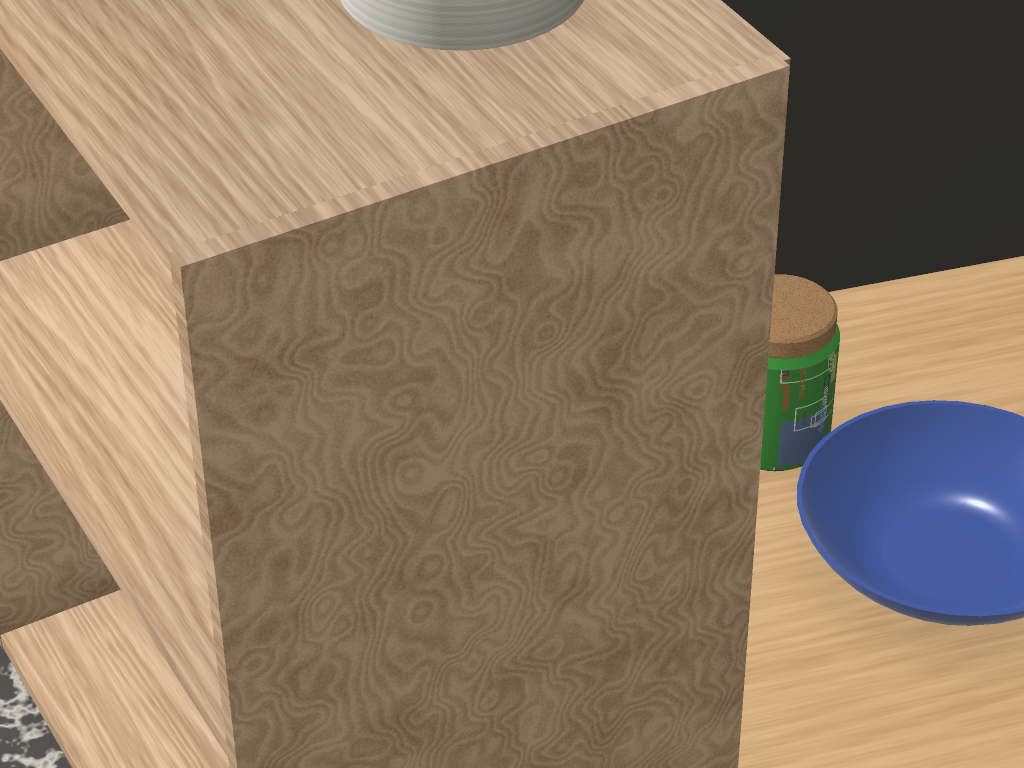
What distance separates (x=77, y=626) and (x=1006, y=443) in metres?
0.56

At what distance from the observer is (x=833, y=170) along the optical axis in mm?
1886

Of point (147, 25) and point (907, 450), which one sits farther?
point (907, 450)

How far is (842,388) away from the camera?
1619 millimetres

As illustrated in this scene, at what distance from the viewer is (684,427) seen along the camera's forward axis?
3.482 feet

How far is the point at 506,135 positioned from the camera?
0.94 meters

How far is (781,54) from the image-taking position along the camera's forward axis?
0.98 metres

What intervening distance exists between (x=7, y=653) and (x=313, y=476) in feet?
1.74

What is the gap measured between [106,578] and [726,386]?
52.4 cm

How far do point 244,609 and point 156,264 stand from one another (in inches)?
13.56

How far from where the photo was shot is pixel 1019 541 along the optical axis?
4.934 feet

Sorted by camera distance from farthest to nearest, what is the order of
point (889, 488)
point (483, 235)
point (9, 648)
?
point (889, 488), point (9, 648), point (483, 235)

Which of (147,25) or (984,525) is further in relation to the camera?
(984,525)

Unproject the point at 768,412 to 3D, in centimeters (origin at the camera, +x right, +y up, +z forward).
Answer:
(15.2, -1.7, 152.2)

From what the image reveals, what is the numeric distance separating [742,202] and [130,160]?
24.0 cm

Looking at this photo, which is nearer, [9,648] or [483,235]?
[483,235]

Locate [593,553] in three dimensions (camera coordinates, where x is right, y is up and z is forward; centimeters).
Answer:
(3.4, -7.1, 107.9)

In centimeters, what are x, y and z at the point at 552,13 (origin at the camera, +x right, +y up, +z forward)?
(1.6, 14.3, 98.8)

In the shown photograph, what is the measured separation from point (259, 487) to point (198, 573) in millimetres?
176

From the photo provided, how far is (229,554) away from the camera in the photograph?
969 millimetres

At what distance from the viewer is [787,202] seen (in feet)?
6.21

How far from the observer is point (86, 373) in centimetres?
122.7

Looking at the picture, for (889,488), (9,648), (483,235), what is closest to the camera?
(483,235)
